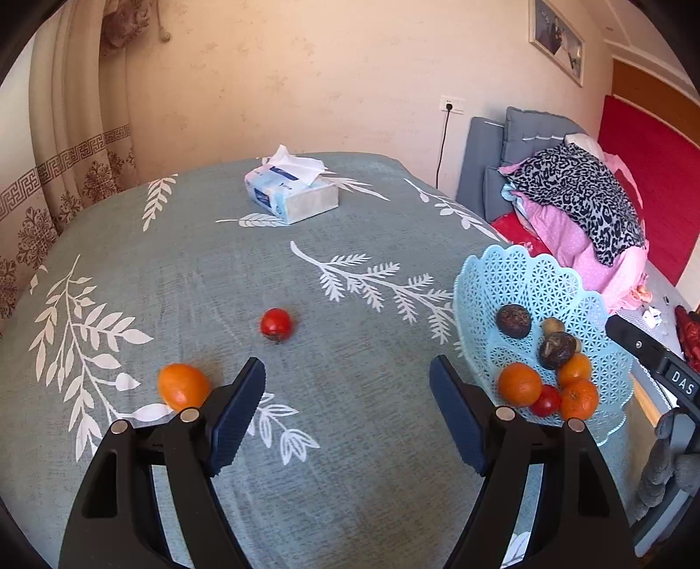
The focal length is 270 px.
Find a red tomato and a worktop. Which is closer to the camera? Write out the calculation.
Red tomato: pixel (276, 324), depth ≈ 21.0 cm
Worktop: pixel (219, 272), depth ≈ 27.4 cm
Compare the depths: 21.0 < 27.4
Answer: red tomato
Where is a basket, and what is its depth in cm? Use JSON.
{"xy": [516, 272], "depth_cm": 25.2}
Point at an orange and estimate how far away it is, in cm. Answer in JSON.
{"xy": [183, 385], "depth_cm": 15.1}
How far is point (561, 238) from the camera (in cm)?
97.0
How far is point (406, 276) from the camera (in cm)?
29.3
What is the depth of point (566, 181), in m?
0.975
